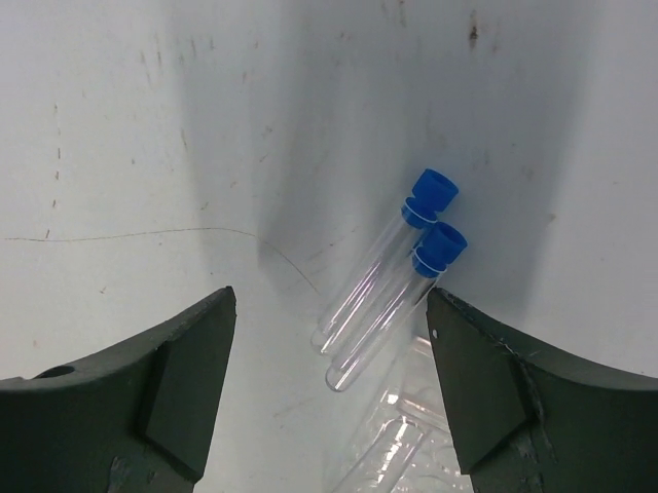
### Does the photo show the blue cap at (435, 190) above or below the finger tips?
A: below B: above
B

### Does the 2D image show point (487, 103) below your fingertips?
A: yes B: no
B

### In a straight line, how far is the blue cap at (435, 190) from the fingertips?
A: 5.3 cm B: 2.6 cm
A

